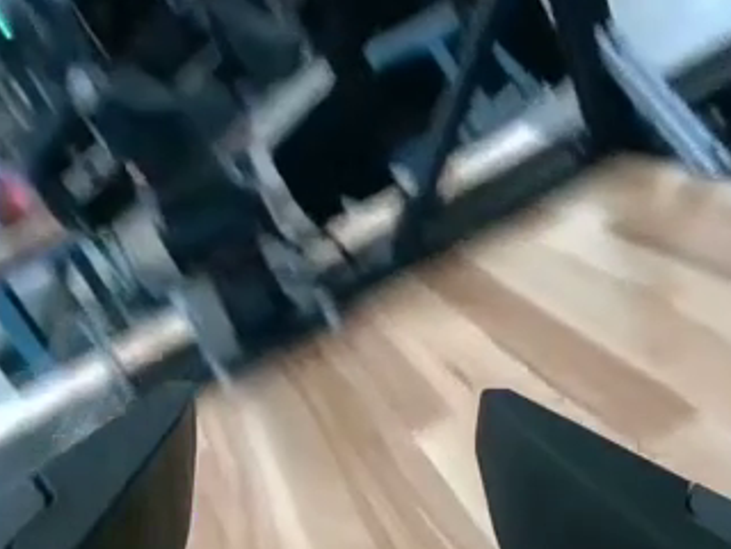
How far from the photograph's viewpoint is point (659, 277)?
1.729ft

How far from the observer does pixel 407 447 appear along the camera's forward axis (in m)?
0.47

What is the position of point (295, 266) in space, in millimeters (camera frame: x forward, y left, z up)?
(688, 66, 7)

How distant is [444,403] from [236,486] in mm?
153

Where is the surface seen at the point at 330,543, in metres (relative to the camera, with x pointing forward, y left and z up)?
(0.424, 0.021, -0.156)

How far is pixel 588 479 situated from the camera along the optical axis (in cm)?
7.9

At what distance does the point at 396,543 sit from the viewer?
1.333ft

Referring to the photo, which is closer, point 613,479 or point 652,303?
point 613,479

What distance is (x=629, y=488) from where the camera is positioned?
0.250 feet

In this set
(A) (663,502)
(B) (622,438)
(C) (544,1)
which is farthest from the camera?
(C) (544,1)

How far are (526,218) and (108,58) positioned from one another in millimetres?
413

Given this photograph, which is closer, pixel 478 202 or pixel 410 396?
pixel 410 396

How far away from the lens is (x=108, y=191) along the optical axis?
14.25 inches

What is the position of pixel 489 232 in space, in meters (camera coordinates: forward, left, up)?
(0.683, -0.109, 0.037)

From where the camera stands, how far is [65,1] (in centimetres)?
36.1

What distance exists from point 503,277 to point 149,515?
1.799 ft

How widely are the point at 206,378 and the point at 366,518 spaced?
0.26 metres

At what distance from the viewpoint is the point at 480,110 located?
64.3 cm

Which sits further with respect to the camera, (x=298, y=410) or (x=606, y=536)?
(x=298, y=410)

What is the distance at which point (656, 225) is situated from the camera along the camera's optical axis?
1.924 feet

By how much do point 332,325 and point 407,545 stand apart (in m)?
0.26

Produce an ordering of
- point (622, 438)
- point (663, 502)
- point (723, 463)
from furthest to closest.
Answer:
point (622, 438), point (723, 463), point (663, 502)

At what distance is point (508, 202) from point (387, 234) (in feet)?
0.37
